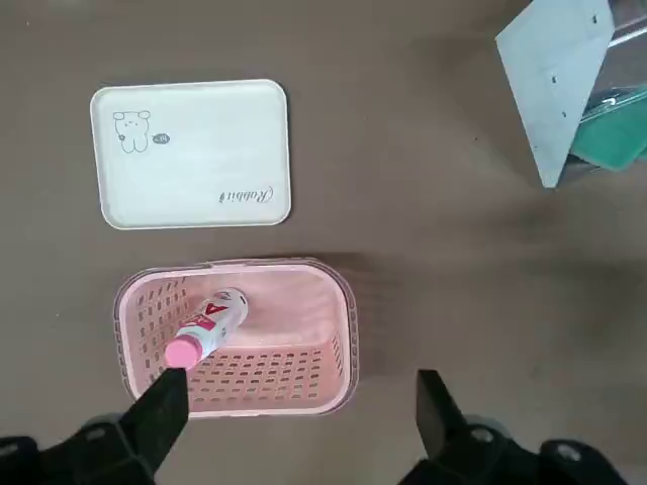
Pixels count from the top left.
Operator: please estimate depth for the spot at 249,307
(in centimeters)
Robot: approx. 64.6cm
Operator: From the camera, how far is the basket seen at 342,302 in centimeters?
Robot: approx. 46.3cm
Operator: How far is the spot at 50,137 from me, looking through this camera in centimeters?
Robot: approx. 62.2cm
